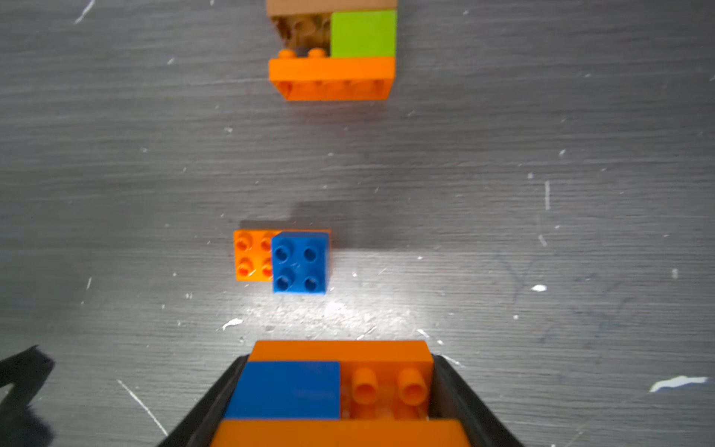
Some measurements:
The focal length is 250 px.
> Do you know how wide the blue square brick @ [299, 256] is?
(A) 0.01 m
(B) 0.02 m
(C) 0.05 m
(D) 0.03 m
D
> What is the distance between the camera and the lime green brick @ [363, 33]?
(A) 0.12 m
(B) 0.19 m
A
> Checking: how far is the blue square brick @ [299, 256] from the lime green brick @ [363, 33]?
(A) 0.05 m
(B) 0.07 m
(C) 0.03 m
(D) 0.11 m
D
